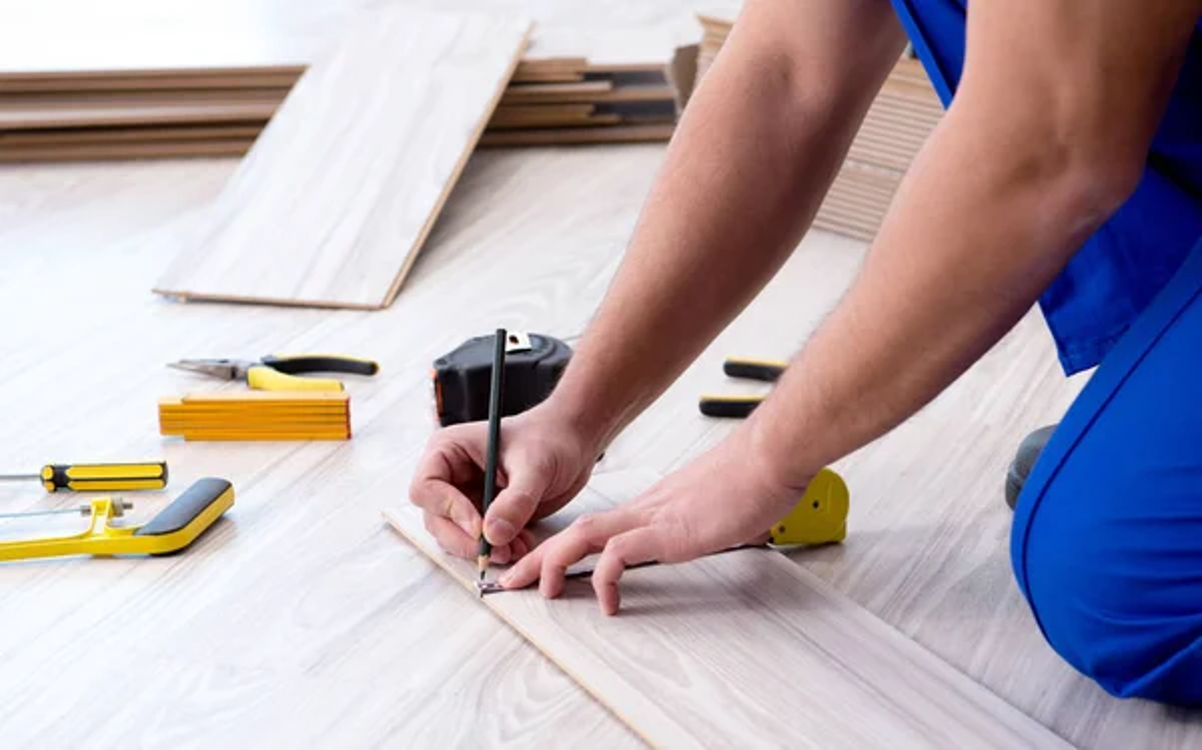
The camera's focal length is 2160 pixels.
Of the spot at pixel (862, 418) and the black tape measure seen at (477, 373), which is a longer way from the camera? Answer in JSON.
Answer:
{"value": "black tape measure seen at (477, 373)"}
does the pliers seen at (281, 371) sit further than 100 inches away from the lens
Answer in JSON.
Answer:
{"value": false}
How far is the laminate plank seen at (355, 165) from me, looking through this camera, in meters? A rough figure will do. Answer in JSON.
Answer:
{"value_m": 2.00}
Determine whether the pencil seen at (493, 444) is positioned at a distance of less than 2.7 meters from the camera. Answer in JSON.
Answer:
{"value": true}
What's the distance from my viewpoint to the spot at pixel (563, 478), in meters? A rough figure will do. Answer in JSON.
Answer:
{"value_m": 1.33}
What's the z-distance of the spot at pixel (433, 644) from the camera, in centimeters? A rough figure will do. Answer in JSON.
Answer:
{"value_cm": 129}
